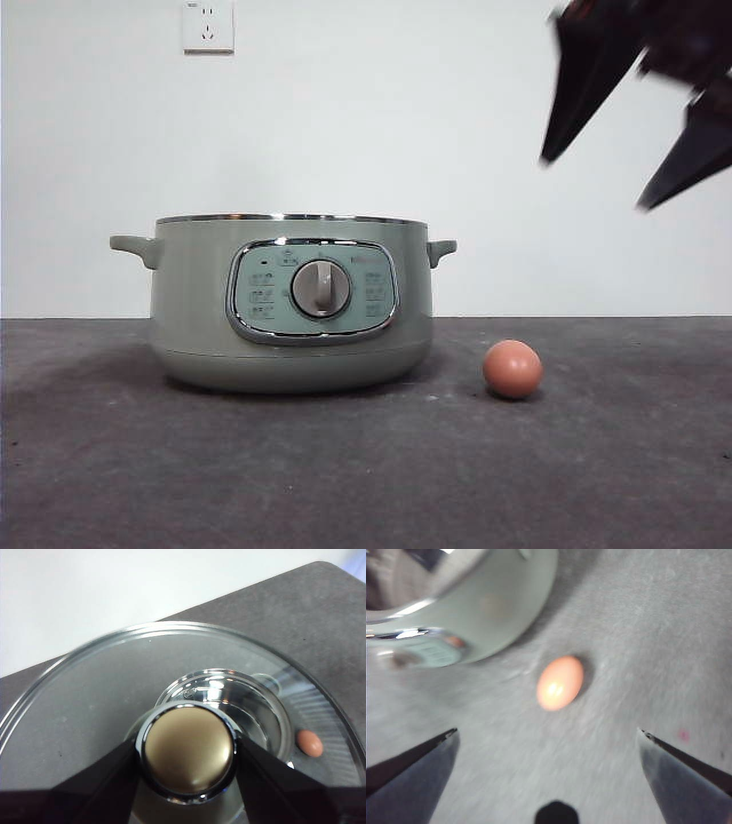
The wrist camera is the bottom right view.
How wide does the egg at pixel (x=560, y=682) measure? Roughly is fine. approx. 44 mm
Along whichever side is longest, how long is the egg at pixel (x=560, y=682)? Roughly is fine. approx. 63 mm
